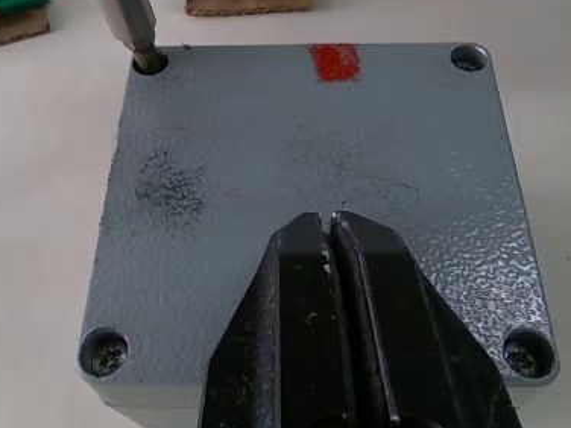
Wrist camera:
Query: Depth check: is the lid at 316,172 in front of pixel 429,40 from the camera's point of view?
[A] Yes
[B] No
Result: [A] Yes
Query: in the picture how much farther away pixel 69,246 is than pixel 199,176
[A] 53 millimeters
[B] 36 millimeters
[C] 78 millimeters
Result: [A] 53 millimeters
Query: What depth does the camera see pixel 157,181 at?
[A] 44 millimeters
[B] 70 millimeters
[C] 110 millimeters
Result: [C] 110 millimeters
Query: For pixel 286,214 and pixel 301,339, which is farther from the camera?
[A] pixel 301,339
[B] pixel 286,214
Result: [B] pixel 286,214
Query: What's the depth of pixel 2,179 in this frame?
[A] 402 millimeters
[B] 265 millimeters
[C] 174 millimeters
[D] 114 millimeters
Result: [C] 174 millimeters
Query: Pixel 2,179 and the lid at 316,172: distance?
[A] 71 millimeters
[B] 111 millimeters
Result: [B] 111 millimeters
